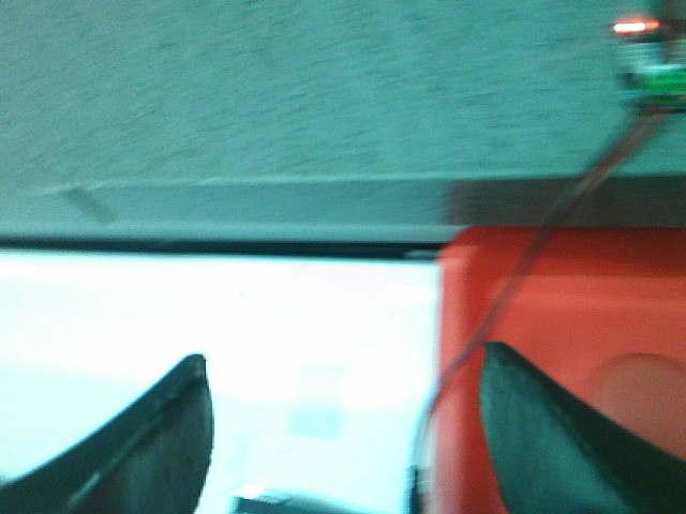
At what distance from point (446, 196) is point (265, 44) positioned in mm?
150

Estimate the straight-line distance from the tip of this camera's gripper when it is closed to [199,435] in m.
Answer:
0.033

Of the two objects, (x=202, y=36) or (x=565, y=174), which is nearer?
(x=565, y=174)

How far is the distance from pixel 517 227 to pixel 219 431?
197 millimetres

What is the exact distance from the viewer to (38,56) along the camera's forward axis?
382 mm

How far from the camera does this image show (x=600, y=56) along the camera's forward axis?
23.0 cm

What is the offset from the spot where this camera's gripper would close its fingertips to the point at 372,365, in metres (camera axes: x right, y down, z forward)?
(0.015, 0.035, 0.175)

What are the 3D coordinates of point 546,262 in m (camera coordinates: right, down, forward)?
(0.106, 0.009, 0.272)

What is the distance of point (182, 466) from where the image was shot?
0.095 m

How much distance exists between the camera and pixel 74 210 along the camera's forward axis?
317 millimetres

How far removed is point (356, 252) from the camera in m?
0.331

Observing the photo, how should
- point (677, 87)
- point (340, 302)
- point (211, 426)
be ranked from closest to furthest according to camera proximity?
point (211, 426) < point (677, 87) < point (340, 302)

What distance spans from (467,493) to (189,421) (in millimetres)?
162

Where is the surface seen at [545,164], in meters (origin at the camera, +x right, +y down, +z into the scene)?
(0.082, -0.032, 0.211)

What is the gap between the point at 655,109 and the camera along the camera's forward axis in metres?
0.203

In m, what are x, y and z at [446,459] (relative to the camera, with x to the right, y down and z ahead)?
(0.045, 0.091, 0.225)

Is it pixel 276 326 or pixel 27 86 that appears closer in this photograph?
pixel 276 326

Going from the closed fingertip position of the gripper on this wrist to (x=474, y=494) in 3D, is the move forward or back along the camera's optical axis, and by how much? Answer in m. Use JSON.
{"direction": "forward", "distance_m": 0.104}

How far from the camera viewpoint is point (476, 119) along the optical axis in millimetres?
233

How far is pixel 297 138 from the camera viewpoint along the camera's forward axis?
0.260 m

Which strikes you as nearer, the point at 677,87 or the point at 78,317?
the point at 677,87

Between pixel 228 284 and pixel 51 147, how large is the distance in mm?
134

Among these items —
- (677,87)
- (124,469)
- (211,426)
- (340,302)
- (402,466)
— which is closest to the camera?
(124,469)

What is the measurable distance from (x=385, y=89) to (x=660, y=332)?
176 mm

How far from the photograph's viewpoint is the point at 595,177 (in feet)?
0.664

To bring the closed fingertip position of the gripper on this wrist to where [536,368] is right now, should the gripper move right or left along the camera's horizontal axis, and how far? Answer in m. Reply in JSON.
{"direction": "right", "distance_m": 0.034}

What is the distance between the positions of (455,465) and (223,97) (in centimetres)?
21.9
